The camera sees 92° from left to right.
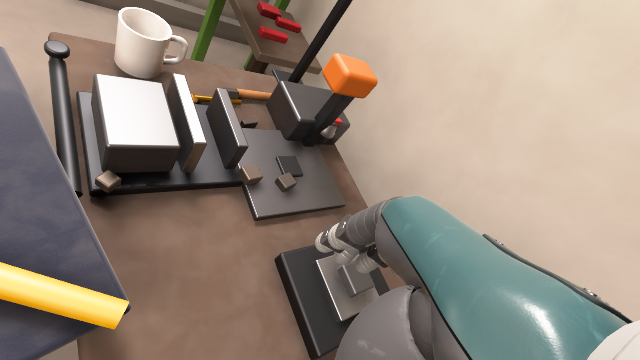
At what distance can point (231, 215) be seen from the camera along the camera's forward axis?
0.514 meters

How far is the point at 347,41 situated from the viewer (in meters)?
1.517

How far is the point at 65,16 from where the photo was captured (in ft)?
4.699

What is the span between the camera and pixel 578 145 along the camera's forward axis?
88.8 centimetres

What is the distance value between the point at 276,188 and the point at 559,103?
2.912 ft

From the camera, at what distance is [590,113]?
0.865 m

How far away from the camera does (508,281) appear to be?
0.246 feet

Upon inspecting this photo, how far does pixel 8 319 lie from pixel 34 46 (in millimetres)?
1497

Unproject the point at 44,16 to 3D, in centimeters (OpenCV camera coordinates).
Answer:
(-121.4, -72.0, 137.0)

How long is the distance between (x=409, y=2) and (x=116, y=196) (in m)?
1.285

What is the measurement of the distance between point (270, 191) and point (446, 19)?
1.015 metres

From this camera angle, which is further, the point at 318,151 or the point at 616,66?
the point at 616,66

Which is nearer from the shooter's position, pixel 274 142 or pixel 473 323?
pixel 473 323

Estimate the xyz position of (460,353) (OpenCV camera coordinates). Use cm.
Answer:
(3.2, 3.9, 7.0)

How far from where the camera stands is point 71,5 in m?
1.488

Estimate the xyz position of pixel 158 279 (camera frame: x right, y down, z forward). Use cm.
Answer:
(-20.9, 12.9, 40.2)

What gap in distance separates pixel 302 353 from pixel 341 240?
0.348 meters

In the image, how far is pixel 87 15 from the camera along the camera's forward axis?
1.508m

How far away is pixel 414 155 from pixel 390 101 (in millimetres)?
264

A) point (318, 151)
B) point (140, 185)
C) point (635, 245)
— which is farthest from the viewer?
point (635, 245)

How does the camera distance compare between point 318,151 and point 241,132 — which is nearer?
point 241,132

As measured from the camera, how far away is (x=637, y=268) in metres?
0.812

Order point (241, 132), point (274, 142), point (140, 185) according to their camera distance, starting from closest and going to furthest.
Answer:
1. point (140, 185)
2. point (241, 132)
3. point (274, 142)
